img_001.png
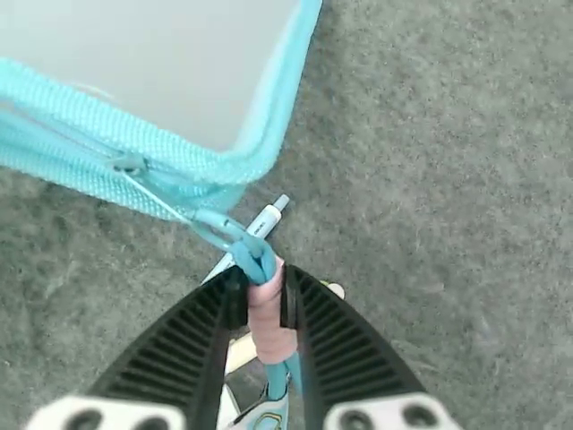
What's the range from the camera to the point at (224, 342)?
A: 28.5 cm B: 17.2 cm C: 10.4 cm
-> C: 10.4 cm
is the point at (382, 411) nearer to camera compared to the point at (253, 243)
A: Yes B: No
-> A: Yes
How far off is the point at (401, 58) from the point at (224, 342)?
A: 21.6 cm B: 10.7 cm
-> A: 21.6 cm
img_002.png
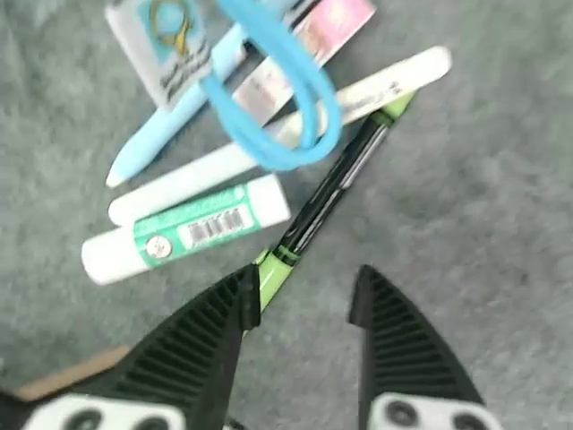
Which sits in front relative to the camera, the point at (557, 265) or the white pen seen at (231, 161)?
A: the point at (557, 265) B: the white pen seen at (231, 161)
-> B: the white pen seen at (231, 161)
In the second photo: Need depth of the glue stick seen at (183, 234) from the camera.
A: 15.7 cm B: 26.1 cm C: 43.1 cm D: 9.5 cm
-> A: 15.7 cm
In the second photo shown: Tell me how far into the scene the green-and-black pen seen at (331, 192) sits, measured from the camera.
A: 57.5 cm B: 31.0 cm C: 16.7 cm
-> C: 16.7 cm
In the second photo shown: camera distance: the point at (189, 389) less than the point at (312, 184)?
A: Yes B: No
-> A: Yes
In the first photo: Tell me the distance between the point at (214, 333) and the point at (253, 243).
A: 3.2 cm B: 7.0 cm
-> A: 3.2 cm
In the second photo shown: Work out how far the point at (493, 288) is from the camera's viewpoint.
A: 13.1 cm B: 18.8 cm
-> B: 18.8 cm
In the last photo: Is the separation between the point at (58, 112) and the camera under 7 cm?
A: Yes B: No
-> B: No
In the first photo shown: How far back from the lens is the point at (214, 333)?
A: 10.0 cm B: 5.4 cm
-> A: 10.0 cm
